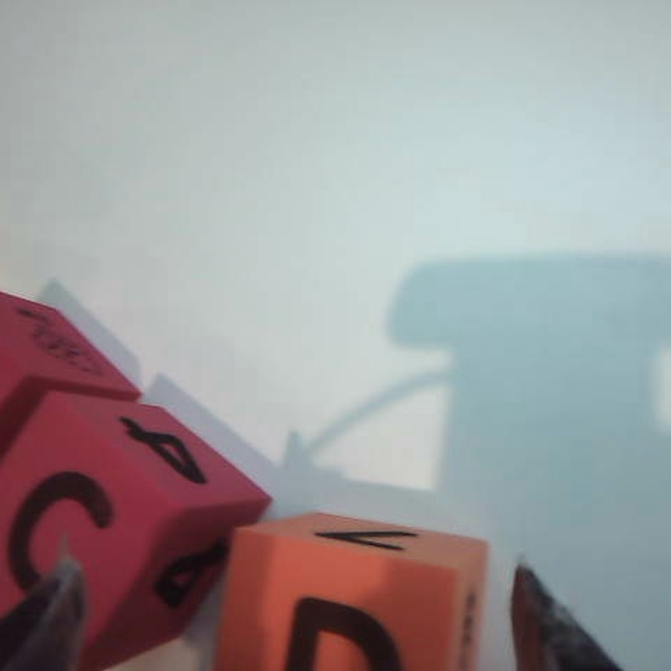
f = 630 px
Please estimate the fingertips' distance from the block seen at (329, 593).
A: 59 millimeters B: 39 millimeters C: 90 millimeters D: 136 millimeters

B

Sideways distance, fingertips to the cube seen at (102, 481)?
A: right by 53 millimeters B: left by 53 millimeters

B

if the hand moves 92 millimeters straight ahead, does it still fall short of the cube seen at (102, 481)
A: Yes B: No

B

